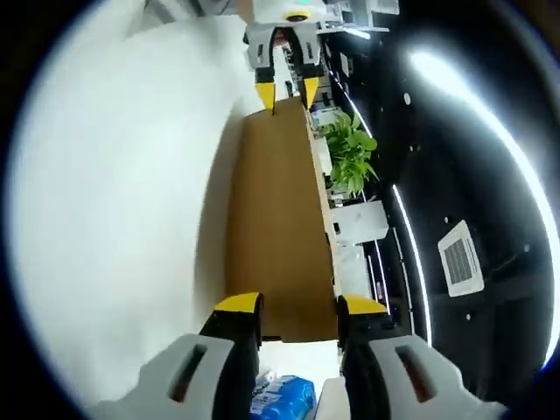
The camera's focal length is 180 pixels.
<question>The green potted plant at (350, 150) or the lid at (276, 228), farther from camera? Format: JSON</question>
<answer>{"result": "green potted plant"}</answer>
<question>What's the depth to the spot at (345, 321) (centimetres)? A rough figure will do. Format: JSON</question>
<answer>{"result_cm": 8}</answer>
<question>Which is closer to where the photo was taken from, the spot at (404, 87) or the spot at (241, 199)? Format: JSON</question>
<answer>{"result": "spot at (241, 199)"}</answer>
